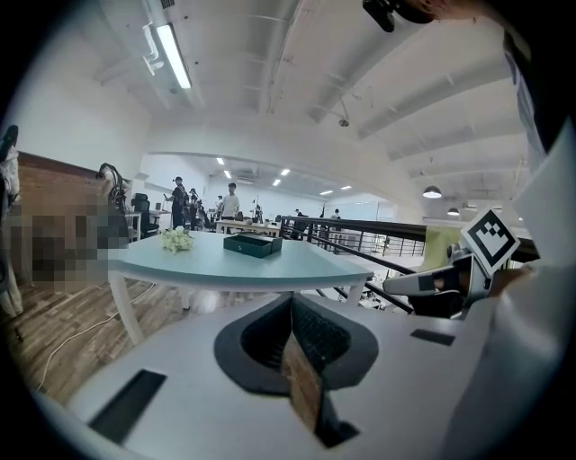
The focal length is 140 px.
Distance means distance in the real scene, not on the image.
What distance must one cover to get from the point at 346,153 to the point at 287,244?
3.52 m

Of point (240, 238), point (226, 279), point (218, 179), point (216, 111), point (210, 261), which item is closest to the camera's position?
point (226, 279)

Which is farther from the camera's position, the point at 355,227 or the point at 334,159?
the point at 334,159

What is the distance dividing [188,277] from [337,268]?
0.61 m

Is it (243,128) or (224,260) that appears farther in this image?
(243,128)

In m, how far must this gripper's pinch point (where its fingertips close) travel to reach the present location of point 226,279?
0.36

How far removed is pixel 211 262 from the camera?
1.528ft

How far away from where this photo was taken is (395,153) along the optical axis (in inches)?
135.75

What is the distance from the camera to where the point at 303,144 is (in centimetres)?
294.0

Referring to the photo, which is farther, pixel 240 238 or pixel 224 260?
pixel 240 238

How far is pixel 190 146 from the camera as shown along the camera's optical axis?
227.0cm

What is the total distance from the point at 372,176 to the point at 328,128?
1.91 meters

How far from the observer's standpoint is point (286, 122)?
9.073 feet

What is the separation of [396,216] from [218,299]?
5642mm

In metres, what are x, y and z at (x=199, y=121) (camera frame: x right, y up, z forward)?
(-2.016, 2.421, 2.252)

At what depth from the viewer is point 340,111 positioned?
7.796 ft

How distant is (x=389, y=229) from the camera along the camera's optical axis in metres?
0.65

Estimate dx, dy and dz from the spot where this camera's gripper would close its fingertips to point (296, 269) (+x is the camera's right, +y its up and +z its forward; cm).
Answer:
(2.3, -11.4, 42.2)

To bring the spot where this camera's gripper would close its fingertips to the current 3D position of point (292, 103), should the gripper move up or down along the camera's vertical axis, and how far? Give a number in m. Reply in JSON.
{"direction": "up", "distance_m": 2.859}

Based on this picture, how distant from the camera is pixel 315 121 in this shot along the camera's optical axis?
2.92m

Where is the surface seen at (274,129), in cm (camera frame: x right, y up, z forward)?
(-32.0, 230.1, 273.4)

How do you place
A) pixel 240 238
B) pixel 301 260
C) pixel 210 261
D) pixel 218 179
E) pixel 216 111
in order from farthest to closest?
1. pixel 218 179
2. pixel 216 111
3. pixel 240 238
4. pixel 301 260
5. pixel 210 261

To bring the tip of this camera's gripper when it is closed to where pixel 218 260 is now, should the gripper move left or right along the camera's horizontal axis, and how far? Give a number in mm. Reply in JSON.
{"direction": "left", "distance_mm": 287}

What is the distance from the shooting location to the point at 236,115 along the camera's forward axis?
245.6cm

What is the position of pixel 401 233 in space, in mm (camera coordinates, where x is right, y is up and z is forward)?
(586, -24, 584)

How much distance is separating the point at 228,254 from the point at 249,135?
10.001 feet

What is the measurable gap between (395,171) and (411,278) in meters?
5.61
